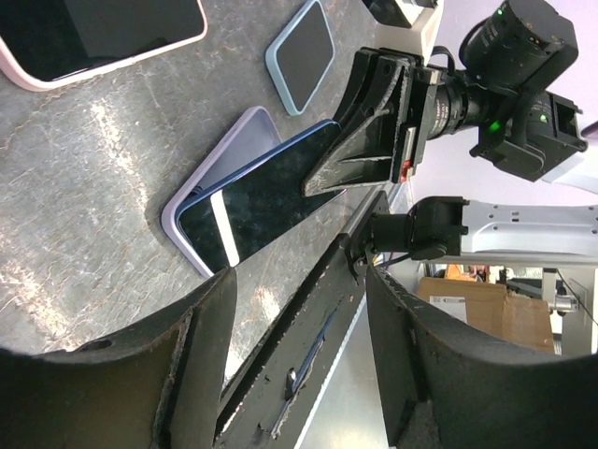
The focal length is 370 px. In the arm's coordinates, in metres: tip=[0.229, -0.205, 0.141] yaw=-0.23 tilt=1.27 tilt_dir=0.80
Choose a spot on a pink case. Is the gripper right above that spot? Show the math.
Pink case: pixel (40, 86)
Going straight down, the gripper lands at: (107, 267)
Offset right in the image ≈ -0.047 m
Offset up in the image ≈ 0.090 m
Image right, in the arm's axes = (cos(yaw), sin(yaw)) = (cos(-0.23), sin(-0.23)) = (0.974, -0.228)
Image up, in the arm's axes = (-sin(yaw), cos(yaw)) = (0.228, 0.974)
Move = offset right × image right + offset up × image up = -0.047 × (0.974, -0.228) + 0.090 × (0.228, 0.974) = (-0.025, 0.098) m
Goal = tip + move = (0.229, -0.205) + (-0.025, 0.098) = (0.204, -0.107) m
Length of the move = √((-0.025)² + 0.098²) = 0.101 m
Lined up (within 0.02 m)? 0.101 ≥ 0.02, so no
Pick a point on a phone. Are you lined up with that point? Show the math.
Phone: pixel (57, 42)
Going straight down, the gripper lands at: (107, 267)
Offset right in the image ≈ -0.040 m
Offset up in the image ≈ 0.116 m
Image right, in the arm's axes = (cos(yaw), sin(yaw)) = (cos(-0.23), sin(-0.23)) = (0.974, -0.228)
Image up, in the arm's axes = (-sin(yaw), cos(yaw)) = (0.228, 0.974)
Move = offset right × image right + offset up × image up = -0.040 × (0.974, -0.228) + 0.116 × (0.228, 0.974) = (-0.013, 0.122) m
Goal = tip + move = (0.229, -0.205) + (-0.013, 0.122) = (0.216, -0.083) m
Length of the move = √((-0.013)² + 0.122²) = 0.123 m
Lined up (within 0.02 m)? 0.123 ≥ 0.02, so no
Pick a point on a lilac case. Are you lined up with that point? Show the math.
Lilac case: pixel (252, 137)
Going straight down, the gripper lands at: (107, 267)
Offset right in the image ≈ 0.134 m
Offset up in the image ≈ 0.116 m
Image right, in the arm's axes = (cos(yaw), sin(yaw)) = (cos(-0.23), sin(-0.23)) = (0.974, -0.228)
Image up, in the arm's axes = (-sin(yaw), cos(yaw)) = (0.228, 0.974)
Move = offset right × image right + offset up × image up = 0.134 × (0.974, -0.228) + 0.116 × (0.228, 0.974) = (0.157, 0.082) m
Goal = tip + move = (0.229, -0.205) + (0.157, 0.082) = (0.386, -0.123) m
Length of the move = √(0.157² + 0.082²) = 0.177 m
Lined up (within 0.02 m)? 0.177 ≥ 0.02, so no
